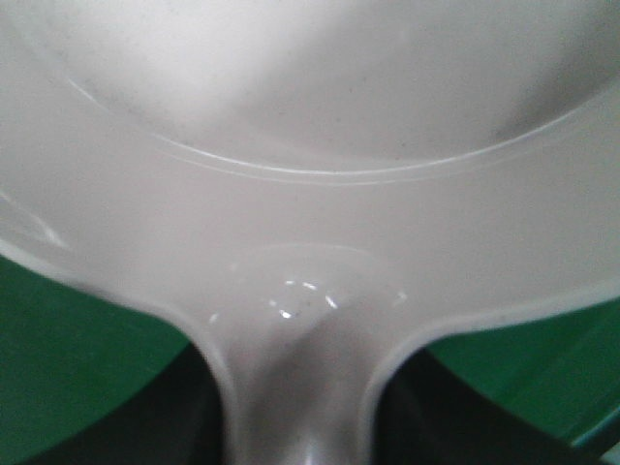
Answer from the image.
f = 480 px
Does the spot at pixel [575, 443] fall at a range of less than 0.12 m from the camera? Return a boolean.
false
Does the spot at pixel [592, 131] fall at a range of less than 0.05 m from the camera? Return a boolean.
false
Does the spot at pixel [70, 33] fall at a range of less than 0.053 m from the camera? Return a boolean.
false
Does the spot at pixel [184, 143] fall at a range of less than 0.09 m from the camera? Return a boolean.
false
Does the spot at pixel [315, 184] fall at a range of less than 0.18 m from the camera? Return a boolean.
true
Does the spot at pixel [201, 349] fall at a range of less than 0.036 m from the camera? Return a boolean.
false
